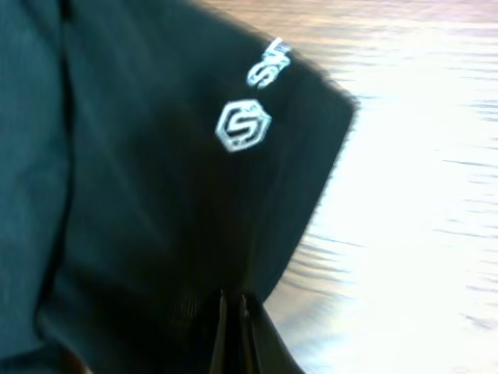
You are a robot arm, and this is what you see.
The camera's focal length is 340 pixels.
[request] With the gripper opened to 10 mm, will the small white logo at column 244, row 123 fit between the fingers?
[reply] no
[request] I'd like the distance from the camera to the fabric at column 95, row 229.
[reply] about 166 mm
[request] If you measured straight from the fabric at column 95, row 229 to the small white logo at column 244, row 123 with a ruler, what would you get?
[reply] about 90 mm
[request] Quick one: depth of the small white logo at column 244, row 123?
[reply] about 148 mm
